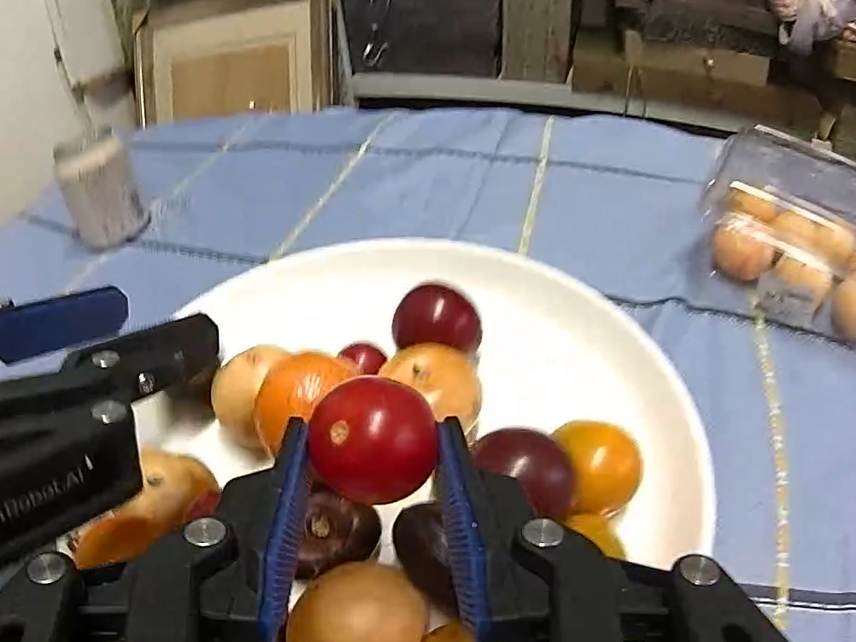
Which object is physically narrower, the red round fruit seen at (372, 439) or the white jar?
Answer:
the red round fruit
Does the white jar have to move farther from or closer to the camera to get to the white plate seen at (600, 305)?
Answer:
closer
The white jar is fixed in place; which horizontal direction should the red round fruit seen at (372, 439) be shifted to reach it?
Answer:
left
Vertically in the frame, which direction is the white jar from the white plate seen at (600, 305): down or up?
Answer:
up
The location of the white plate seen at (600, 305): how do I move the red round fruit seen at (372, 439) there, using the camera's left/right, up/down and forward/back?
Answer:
right: 10.7 cm; up: 2.8 cm; forward: 12.0 cm
